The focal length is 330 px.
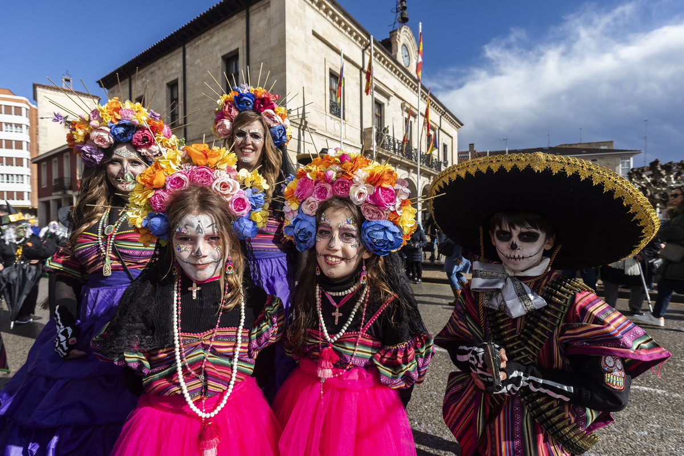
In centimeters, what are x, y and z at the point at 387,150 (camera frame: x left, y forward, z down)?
(-265, 1888, -449)

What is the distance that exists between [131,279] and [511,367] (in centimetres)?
234

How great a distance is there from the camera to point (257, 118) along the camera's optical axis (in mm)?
2793

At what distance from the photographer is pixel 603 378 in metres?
1.39

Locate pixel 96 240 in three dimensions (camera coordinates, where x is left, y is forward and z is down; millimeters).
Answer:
(1679, 2230, 84)

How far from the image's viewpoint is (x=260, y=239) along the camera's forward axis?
2.46 m

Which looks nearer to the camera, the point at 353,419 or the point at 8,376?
the point at 353,419

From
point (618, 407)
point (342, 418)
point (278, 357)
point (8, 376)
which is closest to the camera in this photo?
point (618, 407)

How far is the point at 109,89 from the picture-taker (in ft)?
69.3

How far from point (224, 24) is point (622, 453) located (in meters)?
17.0

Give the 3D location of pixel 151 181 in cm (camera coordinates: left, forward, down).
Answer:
(103, 176, -25)

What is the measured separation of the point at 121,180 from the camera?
96.0 inches

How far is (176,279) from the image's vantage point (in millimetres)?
1812

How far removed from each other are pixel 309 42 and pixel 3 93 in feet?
212

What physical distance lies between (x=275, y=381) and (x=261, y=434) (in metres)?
0.59

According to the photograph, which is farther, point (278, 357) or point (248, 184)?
point (278, 357)

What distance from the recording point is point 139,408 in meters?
1.69

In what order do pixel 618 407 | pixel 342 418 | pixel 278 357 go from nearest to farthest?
pixel 618 407
pixel 342 418
pixel 278 357

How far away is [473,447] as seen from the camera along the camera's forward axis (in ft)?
5.65

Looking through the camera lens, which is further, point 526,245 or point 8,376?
point 8,376

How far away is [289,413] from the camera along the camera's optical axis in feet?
6.16

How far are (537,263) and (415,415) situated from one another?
79.3 inches

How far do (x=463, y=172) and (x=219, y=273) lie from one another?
142 centimetres
